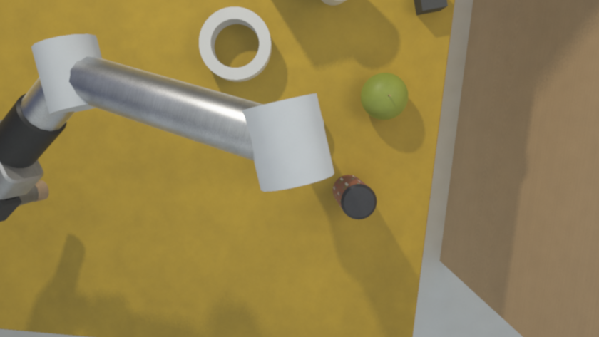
[INFO] depth order the surface at (157, 86) vs the can at pixel (354, 196) - farther: the can at pixel (354, 196)
[INFO] range delta the surface at (147, 16) minus the surface at (30, 100): 0.306 m
[INFO] the surface at (315, 171) camera range: 0.448 m
[INFO] lens-to-surface at (50, 30) distance: 0.884 m
